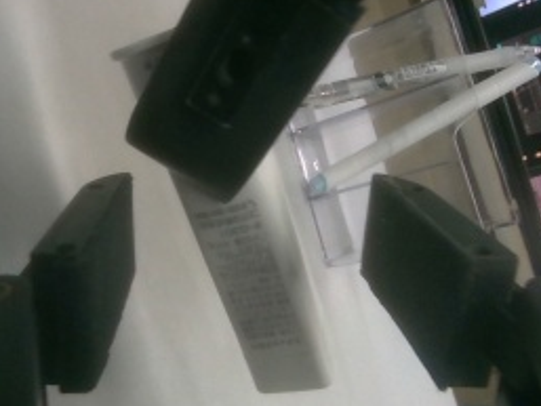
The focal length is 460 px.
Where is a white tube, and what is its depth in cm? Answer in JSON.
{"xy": [523, 72], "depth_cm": 26.2}
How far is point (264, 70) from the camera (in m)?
0.069
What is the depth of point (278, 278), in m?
0.098
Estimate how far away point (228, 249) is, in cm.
9.6
